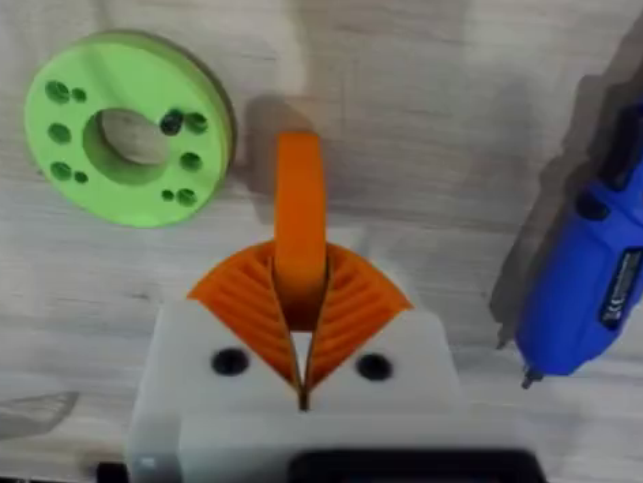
With the surface at <183, 186> set to zero depth, the surface at <625, 420> sits at 6 inches.
The surface at <312, 295> has a depth from the camera of 7 inches.
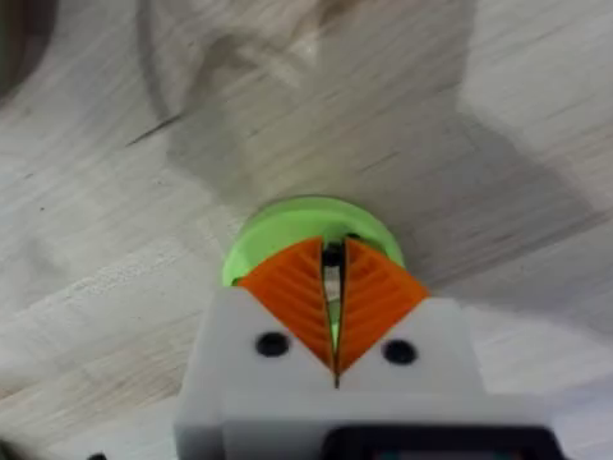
With the surface at <605, 171> set to zero depth, the surface at <603, 386> sits at 2 inches.
The surface at <401, 188> has a depth from the camera of 8 inches.
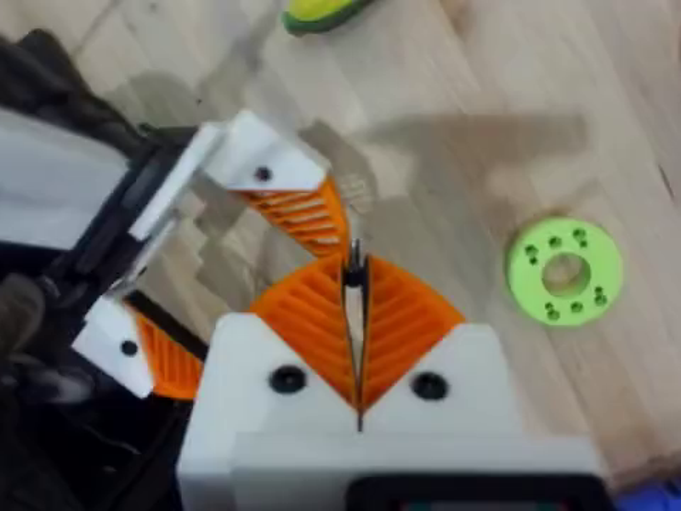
With the surface at <302, 312> set to zero depth, the surface at <605, 406> sits at 11 inches.
The surface at <656, 56> has a depth from the camera of 15 inches.
